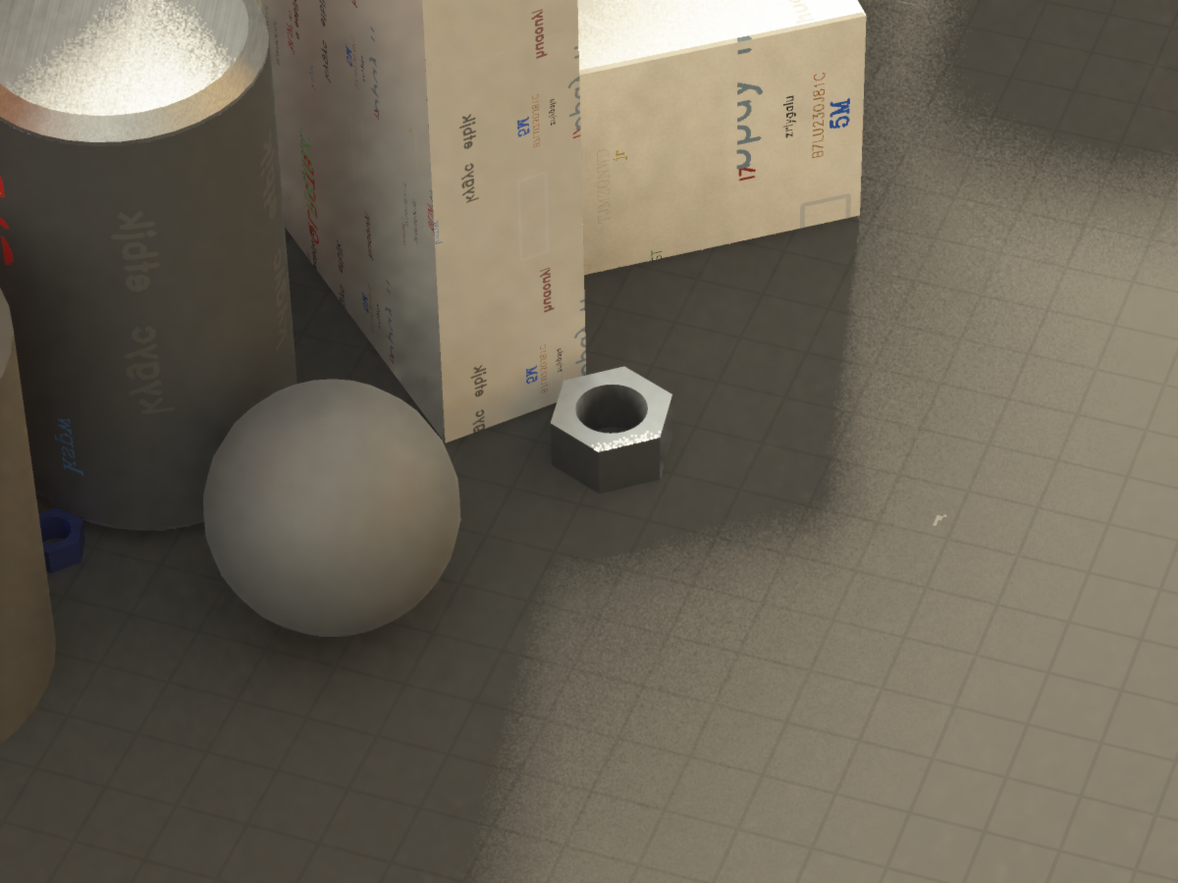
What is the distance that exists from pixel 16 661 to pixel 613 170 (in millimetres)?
197

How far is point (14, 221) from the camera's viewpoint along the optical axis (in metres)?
0.99

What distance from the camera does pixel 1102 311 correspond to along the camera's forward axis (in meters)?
1.09

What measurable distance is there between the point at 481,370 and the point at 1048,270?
0.15m

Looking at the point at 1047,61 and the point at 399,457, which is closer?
the point at 399,457

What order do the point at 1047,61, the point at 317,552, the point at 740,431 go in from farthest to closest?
the point at 1047,61 → the point at 740,431 → the point at 317,552

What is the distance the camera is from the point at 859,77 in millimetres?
1092

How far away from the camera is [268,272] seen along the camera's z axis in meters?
1.01

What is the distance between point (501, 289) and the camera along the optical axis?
1041mm

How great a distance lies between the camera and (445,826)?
38.49 inches

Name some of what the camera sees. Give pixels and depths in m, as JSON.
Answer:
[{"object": "ball", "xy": [332, 507], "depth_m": 0.981}]

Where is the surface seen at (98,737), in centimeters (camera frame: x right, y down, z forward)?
(-10.7, 6.5, 99.8)

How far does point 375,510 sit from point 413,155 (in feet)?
0.28

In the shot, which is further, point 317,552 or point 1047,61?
point 1047,61

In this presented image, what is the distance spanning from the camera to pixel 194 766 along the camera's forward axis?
3.253 feet

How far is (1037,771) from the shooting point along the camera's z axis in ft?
3.24

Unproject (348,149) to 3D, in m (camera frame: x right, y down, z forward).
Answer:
(-0.055, -0.067, 1.055)

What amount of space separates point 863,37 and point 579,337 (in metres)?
0.10
